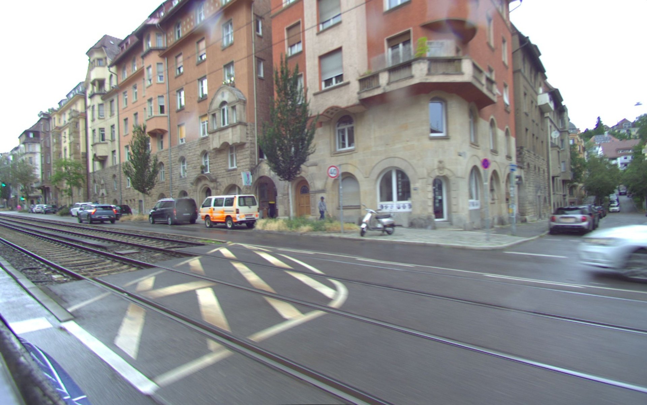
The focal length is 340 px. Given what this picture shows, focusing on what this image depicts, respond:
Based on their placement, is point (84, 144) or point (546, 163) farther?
point (84, 144)

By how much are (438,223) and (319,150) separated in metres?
8.39

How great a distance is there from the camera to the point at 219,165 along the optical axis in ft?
92.6

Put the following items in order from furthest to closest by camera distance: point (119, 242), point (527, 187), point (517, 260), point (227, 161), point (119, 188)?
1. point (119, 188)
2. point (527, 187)
3. point (227, 161)
4. point (119, 242)
5. point (517, 260)

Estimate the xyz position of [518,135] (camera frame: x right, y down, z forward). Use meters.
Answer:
(17.57, -5.58, 29.54)

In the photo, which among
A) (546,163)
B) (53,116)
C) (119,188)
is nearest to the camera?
(546,163)

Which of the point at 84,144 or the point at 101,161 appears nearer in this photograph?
the point at 101,161

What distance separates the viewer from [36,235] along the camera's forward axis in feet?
57.3

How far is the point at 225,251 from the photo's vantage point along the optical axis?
973cm

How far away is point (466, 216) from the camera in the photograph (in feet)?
55.3

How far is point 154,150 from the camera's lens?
36.3 meters

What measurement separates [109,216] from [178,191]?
24.0 ft

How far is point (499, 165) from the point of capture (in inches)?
896

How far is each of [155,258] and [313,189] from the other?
12413mm

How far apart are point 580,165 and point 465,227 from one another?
205 feet

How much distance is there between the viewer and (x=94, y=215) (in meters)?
26.0

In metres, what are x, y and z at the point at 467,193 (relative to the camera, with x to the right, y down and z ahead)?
(7.74, -0.37, 17.47)

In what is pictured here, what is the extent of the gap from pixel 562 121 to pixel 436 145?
5243 cm

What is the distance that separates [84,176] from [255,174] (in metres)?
34.9

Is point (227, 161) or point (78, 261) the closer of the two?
point (78, 261)

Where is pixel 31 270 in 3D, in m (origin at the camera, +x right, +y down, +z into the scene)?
(-7.08, 1.64, 8.29)

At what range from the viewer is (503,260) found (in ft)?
26.7

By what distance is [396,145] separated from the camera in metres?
17.4
